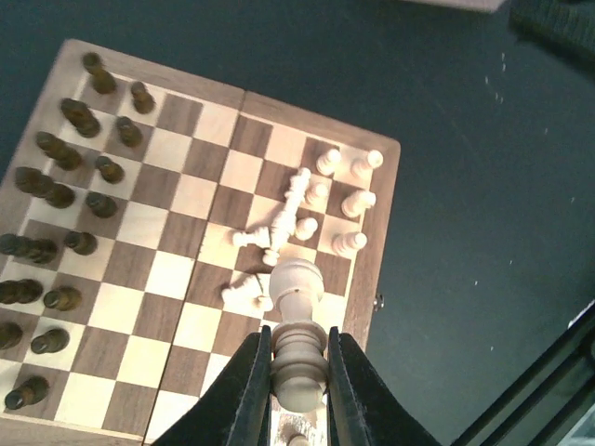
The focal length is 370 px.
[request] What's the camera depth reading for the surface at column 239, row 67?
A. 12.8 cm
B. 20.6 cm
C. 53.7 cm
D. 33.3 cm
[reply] D
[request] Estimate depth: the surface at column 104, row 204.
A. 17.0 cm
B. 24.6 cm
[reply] B
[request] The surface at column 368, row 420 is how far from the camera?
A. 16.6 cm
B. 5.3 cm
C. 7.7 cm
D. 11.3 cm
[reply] B
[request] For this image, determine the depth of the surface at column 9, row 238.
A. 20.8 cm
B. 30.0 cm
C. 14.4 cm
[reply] A
